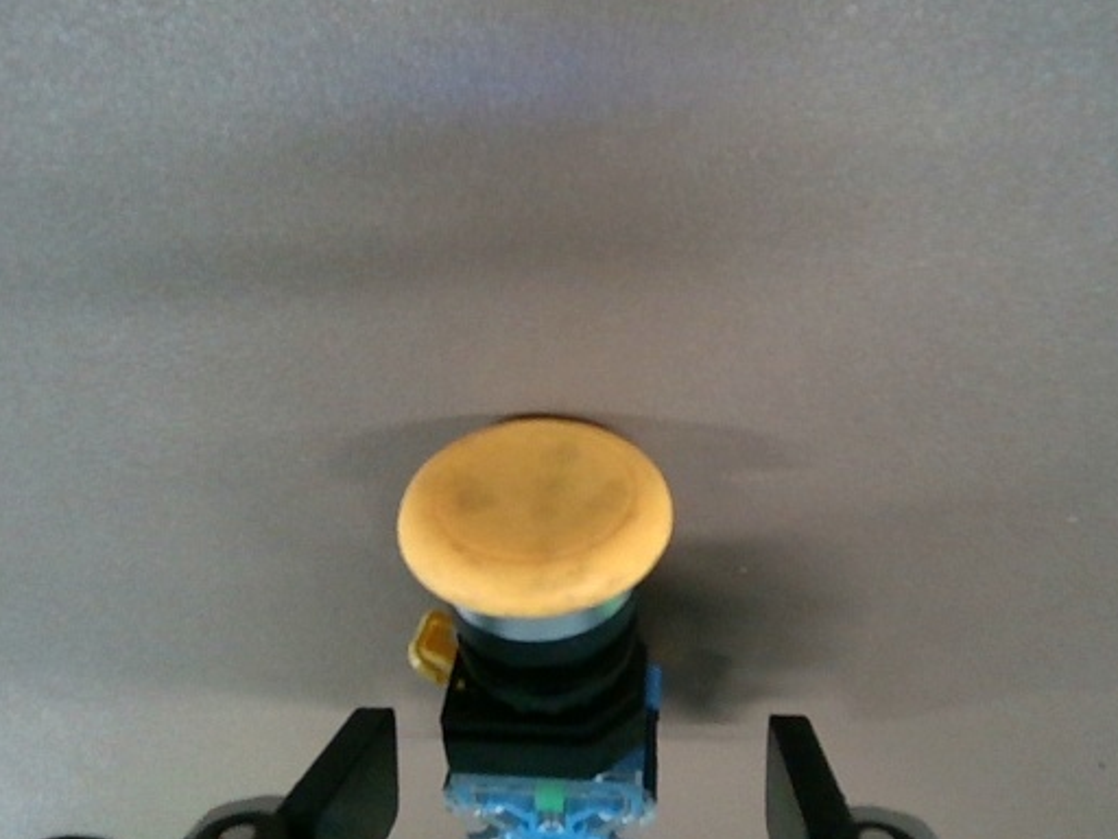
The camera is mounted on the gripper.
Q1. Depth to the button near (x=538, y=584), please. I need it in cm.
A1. 10.8 centimetres.

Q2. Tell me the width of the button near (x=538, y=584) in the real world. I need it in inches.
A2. 1.5 inches.

